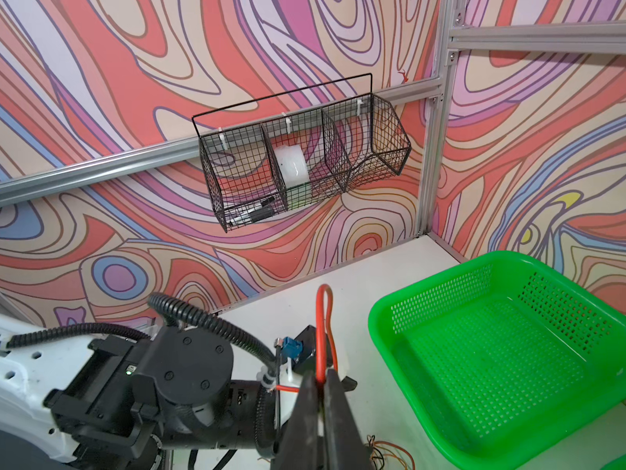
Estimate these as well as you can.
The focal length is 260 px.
the depth at the point at (x=51, y=55)? No need to be exact.
Roughly 39 cm.

Which is the more distant of the point at (x=36, y=341) and the point at (x=210, y=123)?
The point at (x=210, y=123).

Estimate how far from the lens the point at (x=75, y=123) is. No need to be exact.
Roughly 44 cm.

Is the point at (x=579, y=217) nearer the camera than the point at (x=436, y=56), or is it the reverse?
The point at (x=579, y=217).

